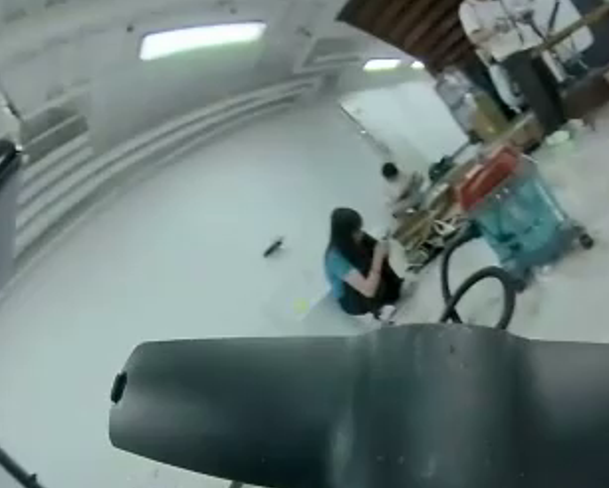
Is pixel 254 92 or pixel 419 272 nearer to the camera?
pixel 419 272

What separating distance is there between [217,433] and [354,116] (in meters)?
4.891

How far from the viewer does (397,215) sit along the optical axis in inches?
149.99

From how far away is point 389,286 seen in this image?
1908 mm

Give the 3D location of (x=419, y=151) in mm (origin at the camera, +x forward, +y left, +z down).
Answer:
(4882, -1752, -1595)

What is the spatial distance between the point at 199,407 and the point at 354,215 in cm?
172.2

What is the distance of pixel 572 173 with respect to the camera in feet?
4.045

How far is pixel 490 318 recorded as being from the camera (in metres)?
0.849

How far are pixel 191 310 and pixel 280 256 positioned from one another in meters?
0.931

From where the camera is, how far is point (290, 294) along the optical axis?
2.530m

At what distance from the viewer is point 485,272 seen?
33.40 inches

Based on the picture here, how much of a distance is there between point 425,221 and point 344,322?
1.572 meters

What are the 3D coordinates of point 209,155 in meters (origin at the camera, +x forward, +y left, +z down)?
(3.264, 0.945, -0.870)

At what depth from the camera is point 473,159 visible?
9.111 feet

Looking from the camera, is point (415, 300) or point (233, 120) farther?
point (233, 120)

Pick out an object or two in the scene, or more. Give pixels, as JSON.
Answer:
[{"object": "dark T-shaped nozzle", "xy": [441, 403]}]

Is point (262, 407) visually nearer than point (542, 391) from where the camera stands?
No

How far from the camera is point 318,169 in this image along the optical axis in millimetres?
3773
